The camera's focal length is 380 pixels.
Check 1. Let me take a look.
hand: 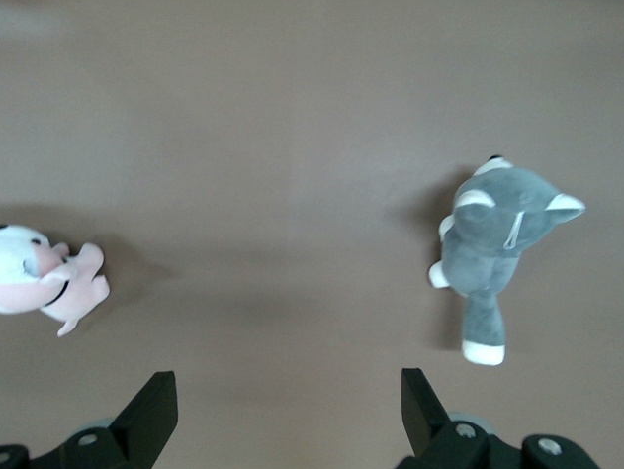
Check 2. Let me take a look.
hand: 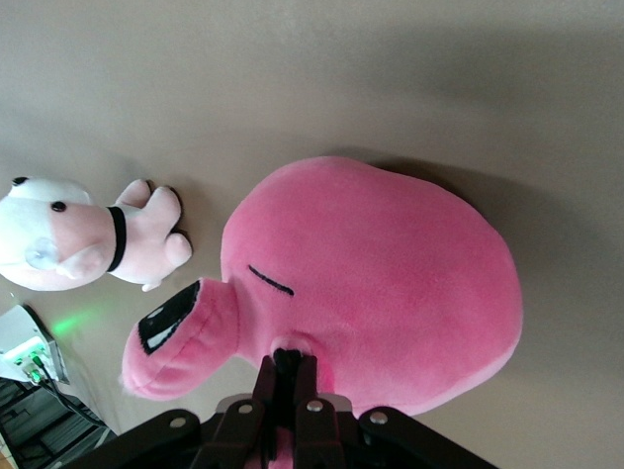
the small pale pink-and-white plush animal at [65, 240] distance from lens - 34.5 cm.
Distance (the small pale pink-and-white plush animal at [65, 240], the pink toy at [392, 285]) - 31.1 cm.
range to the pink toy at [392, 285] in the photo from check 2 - 17.4 cm.
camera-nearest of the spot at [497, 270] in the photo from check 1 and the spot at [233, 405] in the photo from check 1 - The spot at [497, 270] in the photo from check 1.
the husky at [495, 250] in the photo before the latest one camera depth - 47.0 cm.
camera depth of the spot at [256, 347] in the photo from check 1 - 62.4 cm.
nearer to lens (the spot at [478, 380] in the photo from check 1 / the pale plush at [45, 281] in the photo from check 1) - The pale plush at [45, 281] in the photo from check 1.
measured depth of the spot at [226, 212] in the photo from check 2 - 40.6 cm.
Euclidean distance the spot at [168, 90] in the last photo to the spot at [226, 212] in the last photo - 13.6 cm.
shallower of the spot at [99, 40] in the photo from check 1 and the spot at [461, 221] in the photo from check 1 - The spot at [461, 221] in the photo from check 1.
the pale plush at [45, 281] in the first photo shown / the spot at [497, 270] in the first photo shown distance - 58.5 cm.
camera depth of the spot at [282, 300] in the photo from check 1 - 61.5 cm.
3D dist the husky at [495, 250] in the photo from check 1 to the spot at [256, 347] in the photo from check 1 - 39.0 cm.
